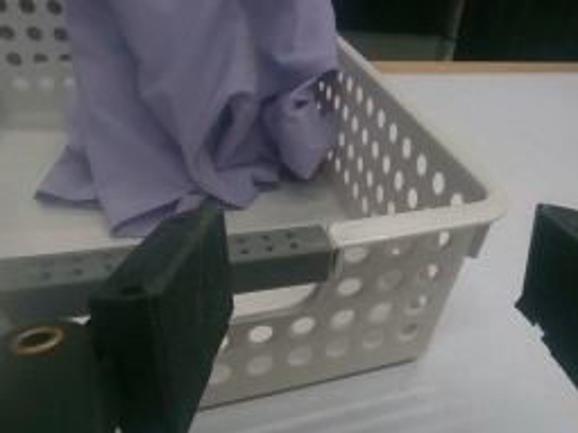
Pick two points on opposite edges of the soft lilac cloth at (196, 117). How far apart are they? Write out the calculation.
Actual size ≈ 14.7 cm
Opposite edges: (66, 117), (334, 117)
Apparent size = 334 - 66 = 268 px
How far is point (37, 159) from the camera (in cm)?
29.9
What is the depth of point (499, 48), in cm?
166.2
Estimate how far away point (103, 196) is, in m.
0.254
